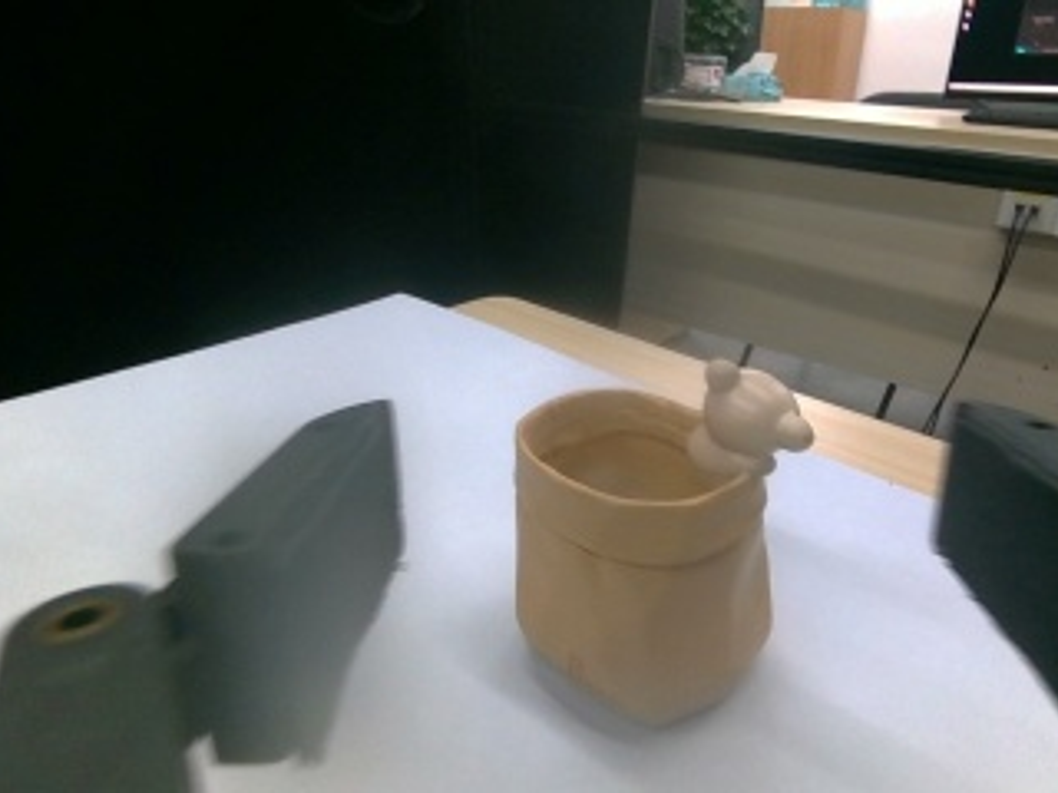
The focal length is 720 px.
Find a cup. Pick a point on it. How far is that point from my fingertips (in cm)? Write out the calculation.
Where the fingertips would meet: at (660, 437), depth ~ 11.2 cm
Cup: at (643, 560), depth ~ 19.0 cm
Ahead = object depth - fingertip depth = 19.0 - 11.2 = 7.8 cm
Right of the fingertips ~ 0.1 cm
Down from the fingertips ~ 3.7 cm
Straight-line distance = sqrt(ahead**2 + right**2 + down**2) = sqrt(7.8**2 + 0.1**2 + 3.7**2) = 8.6 cm
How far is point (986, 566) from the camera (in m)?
0.09
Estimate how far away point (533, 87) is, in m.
1.10
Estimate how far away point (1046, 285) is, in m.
1.23
